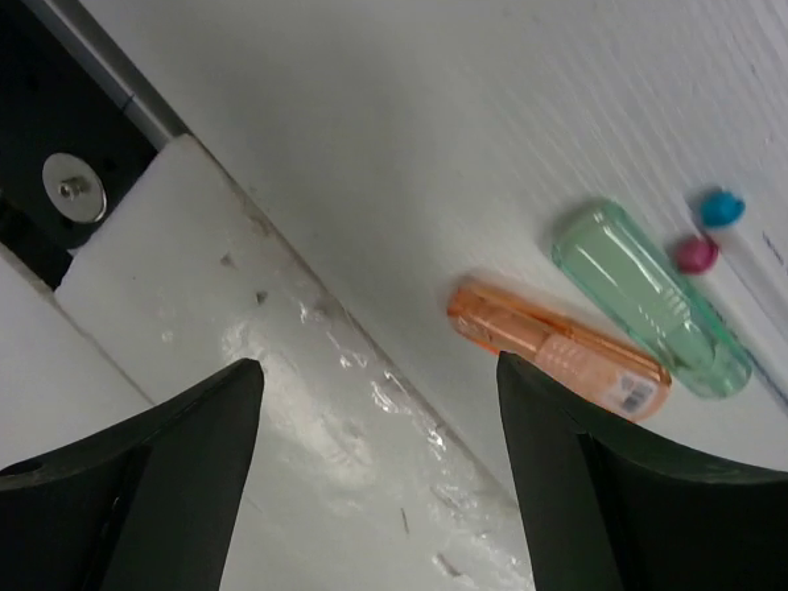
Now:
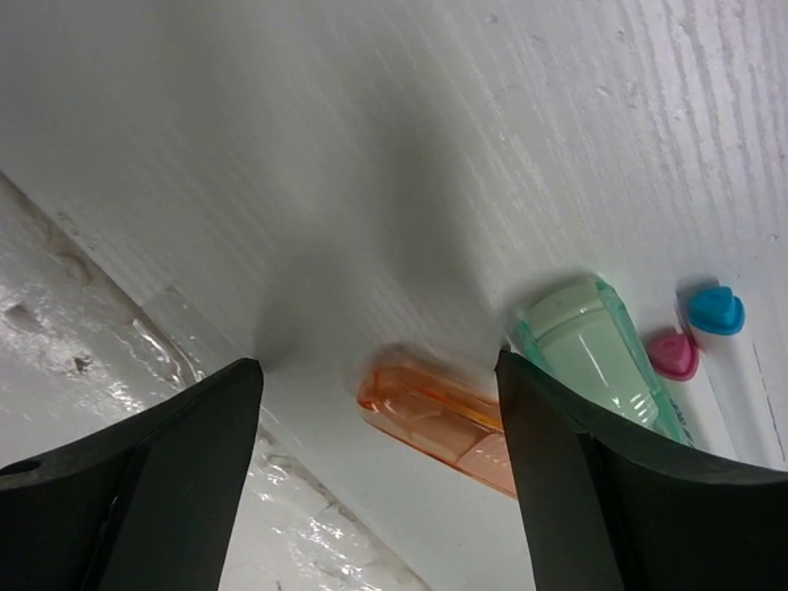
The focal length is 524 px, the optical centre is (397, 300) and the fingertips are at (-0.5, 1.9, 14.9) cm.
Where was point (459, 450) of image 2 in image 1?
[534, 345]
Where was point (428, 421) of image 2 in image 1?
[504, 324]
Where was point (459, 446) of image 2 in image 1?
[533, 342]
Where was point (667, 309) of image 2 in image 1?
[682, 217]
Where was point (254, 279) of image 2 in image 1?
[370, 225]
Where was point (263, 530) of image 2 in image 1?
[388, 452]
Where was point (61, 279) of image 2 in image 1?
[250, 235]
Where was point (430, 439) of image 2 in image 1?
[509, 340]
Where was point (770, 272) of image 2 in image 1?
[770, 173]
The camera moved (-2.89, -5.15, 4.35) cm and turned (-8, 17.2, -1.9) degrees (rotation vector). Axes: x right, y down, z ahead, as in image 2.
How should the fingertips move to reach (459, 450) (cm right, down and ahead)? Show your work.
Same point in image 1: (534, 345)
Lens distortion: small
Corrected for the turn = (534, 345) rotated by (8, -17.2, 1.9) degrees = (373, 273)
Disparity in y = 273 - 450 = -177 px
Pixels from centre = 273 - 300 = -27 px
Depth = (focal length * move down - pixels from centre * move ahead) / disparity = (524 * (-5.15) - (-27) * 4.35) / (-177) = (-2698.6 - (-117.45)) / (-177) = -2581.15 / (-177) = 14.6 cm
Right of the camera = (x - centre x) * depth / focal length = (459 - 397) * 14.6 / 524 = 1.7 cm
Down from the camera = (y - centre y) * depth / focal length = (450 - 300) * 14.6 / 524 = 4.2 cm
From the fingertips = (right, down, depth) - fingertips = (1.7, 4.2, 14.6) - (-0.5, 1.9, 14.9) = (2.2, 2.3, -0.3) cm
Between the fingers? maybe
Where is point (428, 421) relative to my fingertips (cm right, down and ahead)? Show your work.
Same point in image 1: (504, 324)
Lens distortion: small
Corrected for the turn = (504, 324) rotated by (8, -17.2, 1.9) degrees = (345, 251)
Disparity in y = 251 - 421 = -170 px
Pixels from centre = 251 - 300 = -49 px
Depth = (focal length * move down - pixels from centre * move ahead) / disparity = (524 * (-5.15) - (-49) * 4.35) / (-170) = (-2698.6 - (-213.15)) / (-170) = -2485.45 / (-170) = 14.6 cm
Right of the camera = (x - centre x) * depth / focal length = (428 - 397) * 14.6 / 524 = 0.9 cm
Down from the camera = (y - centre y) * depth / focal length = (421 - 300) * 14.6 / 524 = 3.4 cm
From the fingertips = (right, down, depth) - fingertips = (0.9, 3.4, 14.6) - (-0.5, 1.9, 14.9) = (1.4, 1.5, -0.3) cm
Between the fingers? yes
